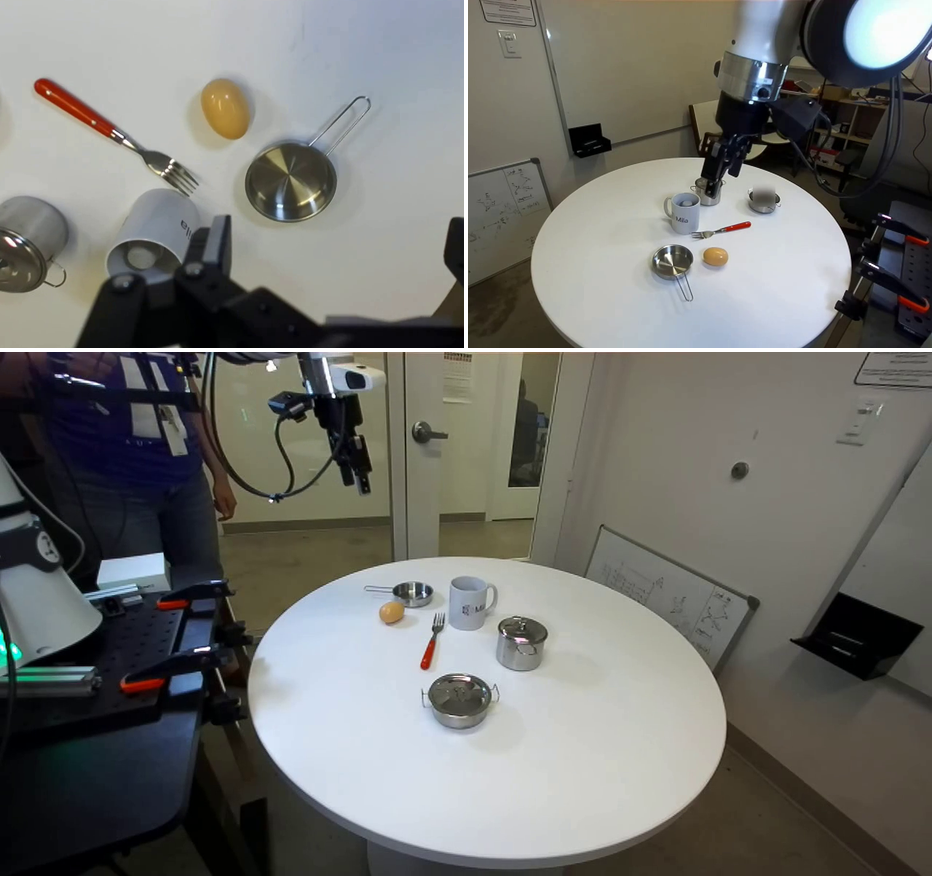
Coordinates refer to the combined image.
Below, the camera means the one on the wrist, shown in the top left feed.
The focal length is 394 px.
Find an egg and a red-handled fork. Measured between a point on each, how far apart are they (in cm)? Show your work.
Egg: pixel (226, 110), depth ≈ 37.6 cm
Red-handled fork: pixel (80, 110), depth ≈ 40.5 cm
Offset across the image ≈ 15.3 cm
Depth offset = 40.5 - 37.6 = 2.9 cm
Distance = √(offset across the image² + depth offset²) = √(15.3² + 2.9²) = 15.6 cm
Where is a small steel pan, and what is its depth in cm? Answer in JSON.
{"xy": [290, 182], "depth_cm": 42.7}
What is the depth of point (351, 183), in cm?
45.3
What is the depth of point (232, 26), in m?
0.373
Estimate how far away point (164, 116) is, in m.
0.417
